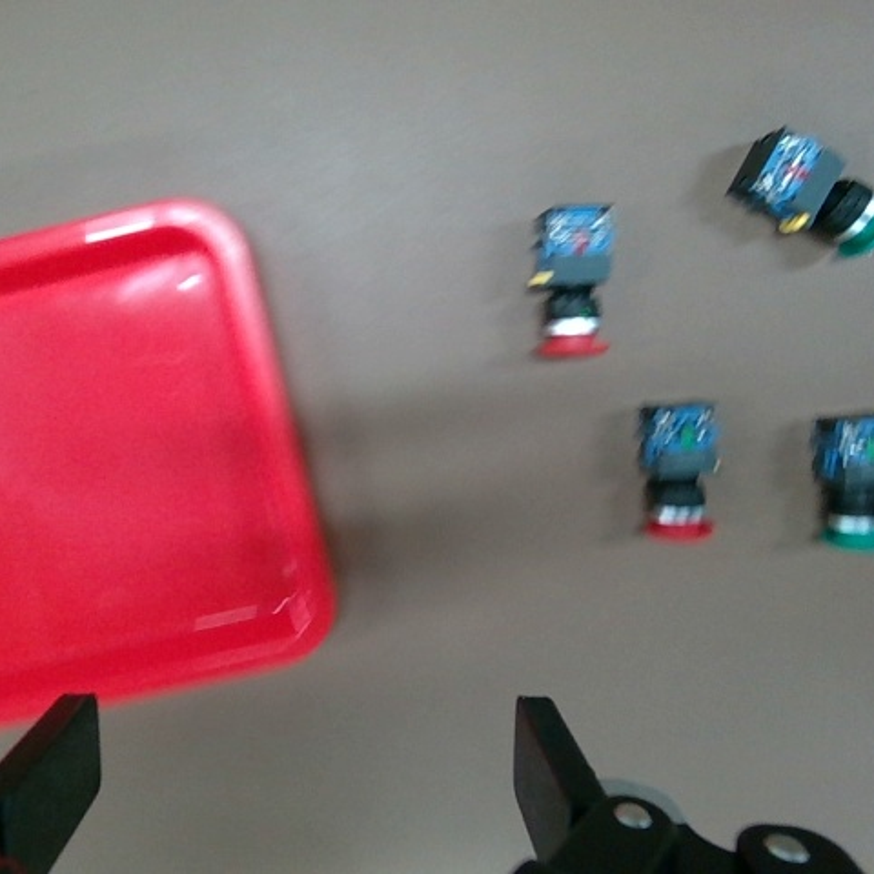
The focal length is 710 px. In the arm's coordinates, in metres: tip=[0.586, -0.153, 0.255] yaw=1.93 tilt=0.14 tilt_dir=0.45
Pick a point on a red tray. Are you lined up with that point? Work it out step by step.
Red tray: pixel (39, 496)
Going straight down, the gripper lands at: (329, 452)
Error right in the image ≈ -0.170 m
Error up in the image ≈ -0.021 m
Image right, in the arm's axes = (cos(yaw), sin(yaw)) = (cos(1.93), sin(1.93)) = (-0.352, 0.936)
Image up, in the arm's axes = (-sin(yaw), cos(yaw)) = (-0.936, -0.352)
Move = error right × image right + error up × image up = -0.170 × (-0.352, 0.936) + (-0.021) × (-0.936, -0.352) = (0.079, -0.152) m
New position = tip + move = (0.586, -0.153) + (0.079, -0.152) = (0.665, -0.305) m
Distance to move = √(0.079² + (-0.152)²) = 0.171 m
Lined up (within 0.02 m)? 0.171 ≥ 0.02, so no
